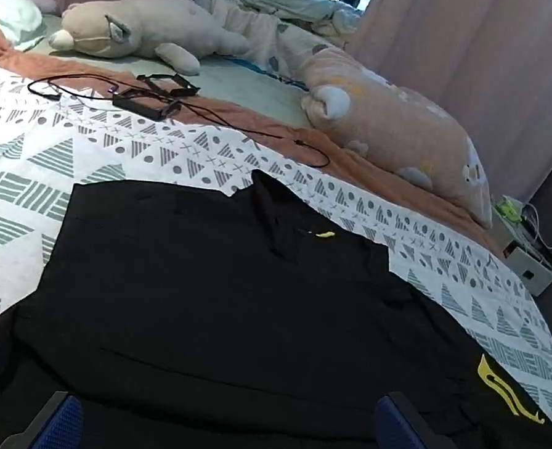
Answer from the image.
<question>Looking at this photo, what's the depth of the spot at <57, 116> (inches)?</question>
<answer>Roughly 18.7 inches.</answer>
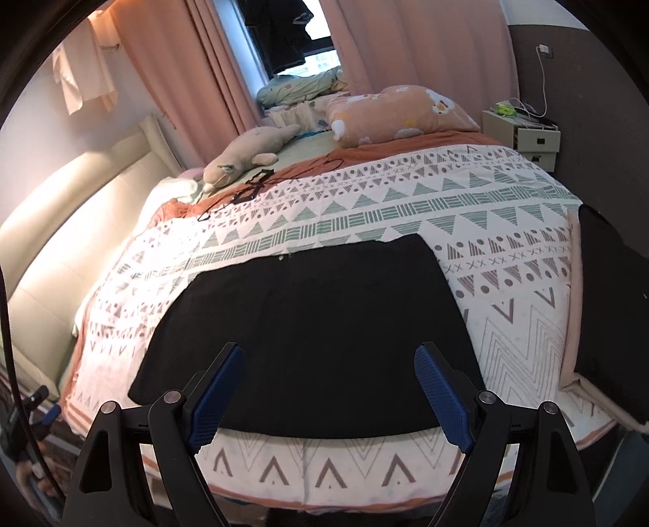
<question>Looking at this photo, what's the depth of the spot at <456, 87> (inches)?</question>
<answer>Roughly 42.4 inches.</answer>
